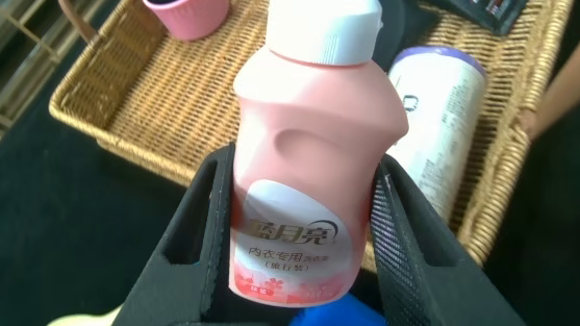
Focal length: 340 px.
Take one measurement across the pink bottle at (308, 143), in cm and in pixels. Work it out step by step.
Actual span ~ 4.4 cm
Endpoints: (237, 142), (389, 146)
Span in the image = sqrt((389 - 237)**2 + (146 - 142)**2) = 152 px
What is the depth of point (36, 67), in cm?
143.9
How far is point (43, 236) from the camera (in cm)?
36.0
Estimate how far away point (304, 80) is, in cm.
8.6
